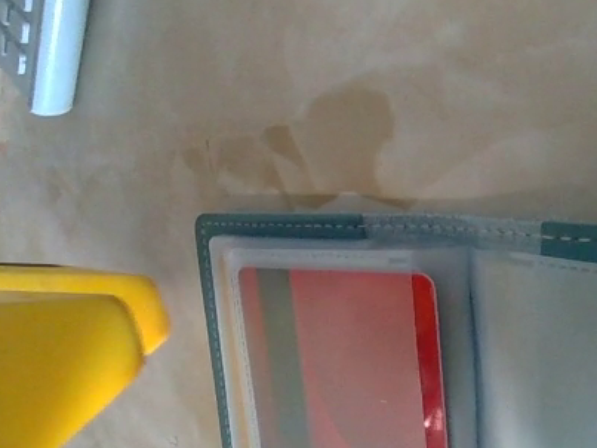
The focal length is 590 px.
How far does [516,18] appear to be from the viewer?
101 millimetres

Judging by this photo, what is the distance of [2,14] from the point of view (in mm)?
207

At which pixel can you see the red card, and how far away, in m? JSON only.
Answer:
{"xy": [359, 352], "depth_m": 0.121}

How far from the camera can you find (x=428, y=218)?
0.12 metres

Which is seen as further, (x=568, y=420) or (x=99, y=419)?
(x=99, y=419)

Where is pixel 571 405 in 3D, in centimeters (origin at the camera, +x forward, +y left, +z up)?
(10.2, -5.1, -3.4)

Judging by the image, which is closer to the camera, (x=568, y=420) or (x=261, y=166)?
(x=568, y=420)

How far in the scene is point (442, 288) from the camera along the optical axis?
108mm

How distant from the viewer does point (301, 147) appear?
0.468ft

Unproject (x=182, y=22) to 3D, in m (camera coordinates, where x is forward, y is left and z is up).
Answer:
(0.168, 0.031, 0.055)

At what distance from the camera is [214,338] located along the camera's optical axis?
175 millimetres

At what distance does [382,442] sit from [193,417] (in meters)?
0.09

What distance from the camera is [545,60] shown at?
0.10m

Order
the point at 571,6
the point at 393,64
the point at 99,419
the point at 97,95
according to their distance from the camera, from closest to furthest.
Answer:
1. the point at 571,6
2. the point at 393,64
3. the point at 97,95
4. the point at 99,419

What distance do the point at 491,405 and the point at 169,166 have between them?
118 millimetres

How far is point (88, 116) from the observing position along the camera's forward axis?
0.701 feet

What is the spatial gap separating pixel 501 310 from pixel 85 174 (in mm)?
166
